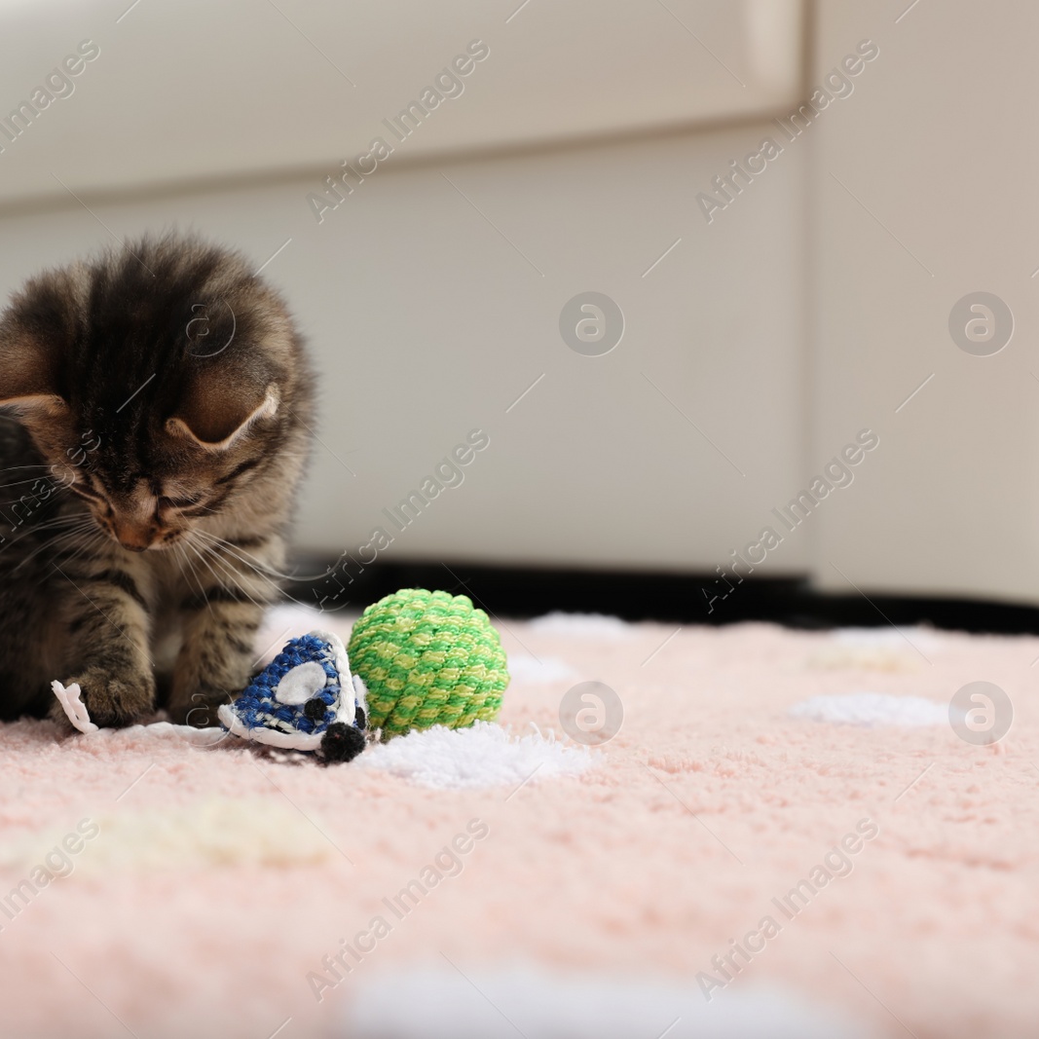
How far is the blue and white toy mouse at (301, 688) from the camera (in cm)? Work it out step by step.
Edge pixels: (217, 711), (365, 711)
Physical size: about 4.6 cm
Size in the image = 365 - 217 = 148 px
Focal length: about 3610 px
Distance from the camera = focal length * physical size / size in the image = 3610 * 4.6 / 148 = 112.2 cm
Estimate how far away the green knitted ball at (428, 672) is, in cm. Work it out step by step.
Edge pixels: (349, 663), (508, 663)
Physical size: about 5.0 cm
Size in the image = 508 - 349 = 159 px
Distance from the camera = focal length * physical size / size in the image = 3610 * 5.0 / 159 = 113.5 cm
